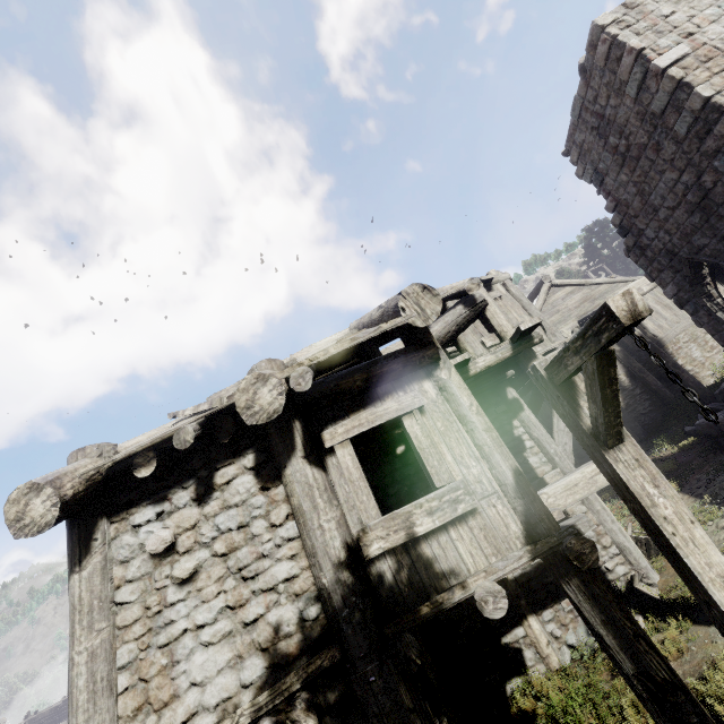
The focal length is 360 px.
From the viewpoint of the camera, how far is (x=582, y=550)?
360 cm

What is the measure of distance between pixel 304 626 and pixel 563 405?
3319 mm

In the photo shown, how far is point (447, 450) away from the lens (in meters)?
4.39

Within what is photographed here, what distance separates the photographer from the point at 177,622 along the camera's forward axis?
3.79 metres

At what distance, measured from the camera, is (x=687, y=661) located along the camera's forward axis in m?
5.35

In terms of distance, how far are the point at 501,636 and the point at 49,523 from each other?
8.03 metres

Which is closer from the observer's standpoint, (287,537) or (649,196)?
(287,537)

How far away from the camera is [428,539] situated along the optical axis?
401 cm

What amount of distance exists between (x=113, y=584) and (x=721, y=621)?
5.57 meters

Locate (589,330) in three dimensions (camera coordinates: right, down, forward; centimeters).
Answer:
(154, -21, 245)

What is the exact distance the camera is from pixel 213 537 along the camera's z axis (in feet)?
13.6

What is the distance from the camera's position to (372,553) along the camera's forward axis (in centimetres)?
392

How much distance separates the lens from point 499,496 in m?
4.12

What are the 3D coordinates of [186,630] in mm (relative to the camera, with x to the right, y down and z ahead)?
(-1821, 2782, 3748)

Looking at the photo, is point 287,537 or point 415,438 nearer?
point 287,537

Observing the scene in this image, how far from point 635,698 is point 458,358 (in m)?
5.67

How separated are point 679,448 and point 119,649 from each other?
15.9 metres

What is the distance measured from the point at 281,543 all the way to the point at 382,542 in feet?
3.71

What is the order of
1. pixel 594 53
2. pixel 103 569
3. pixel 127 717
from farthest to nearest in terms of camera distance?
pixel 594 53, pixel 103 569, pixel 127 717

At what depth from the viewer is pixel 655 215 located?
36.0 ft

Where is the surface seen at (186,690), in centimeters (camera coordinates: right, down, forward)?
(-171, 319, 351)

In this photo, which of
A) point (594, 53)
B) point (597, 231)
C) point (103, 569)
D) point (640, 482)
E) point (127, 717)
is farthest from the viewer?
point (597, 231)
